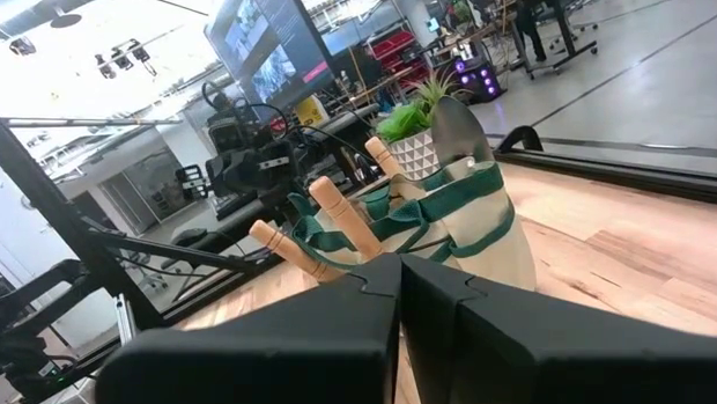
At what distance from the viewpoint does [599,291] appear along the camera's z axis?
1.012 ft

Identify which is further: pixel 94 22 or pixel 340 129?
pixel 94 22

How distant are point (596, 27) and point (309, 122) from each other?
212.86 inches

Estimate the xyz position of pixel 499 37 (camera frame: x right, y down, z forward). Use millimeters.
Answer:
(1862, -2176, 4944)

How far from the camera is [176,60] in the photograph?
4534 millimetres

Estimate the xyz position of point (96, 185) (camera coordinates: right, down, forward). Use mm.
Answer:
(-3019, -187, 4336)

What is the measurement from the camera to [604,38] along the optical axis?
4725 millimetres

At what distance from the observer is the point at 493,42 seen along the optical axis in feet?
16.357

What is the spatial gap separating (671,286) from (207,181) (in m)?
0.586

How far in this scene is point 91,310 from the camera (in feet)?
12.252

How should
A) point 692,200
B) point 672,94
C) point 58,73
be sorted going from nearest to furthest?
point 692,200
point 672,94
point 58,73

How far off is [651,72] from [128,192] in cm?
544.3

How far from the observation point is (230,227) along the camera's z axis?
1.047 meters

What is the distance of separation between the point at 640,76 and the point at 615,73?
0.373 metres

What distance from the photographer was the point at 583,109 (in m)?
3.102

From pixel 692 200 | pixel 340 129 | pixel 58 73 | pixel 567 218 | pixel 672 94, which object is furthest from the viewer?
pixel 58 73

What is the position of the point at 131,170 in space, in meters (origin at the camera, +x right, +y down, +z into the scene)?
(-2.702, -0.371, 4.478)

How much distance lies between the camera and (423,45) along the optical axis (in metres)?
4.947

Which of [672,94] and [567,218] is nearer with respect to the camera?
[567,218]

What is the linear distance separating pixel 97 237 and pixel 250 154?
36.2 centimetres

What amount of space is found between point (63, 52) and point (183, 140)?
4.636 feet

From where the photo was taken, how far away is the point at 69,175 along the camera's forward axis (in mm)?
4218

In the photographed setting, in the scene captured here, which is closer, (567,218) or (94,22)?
(567,218)
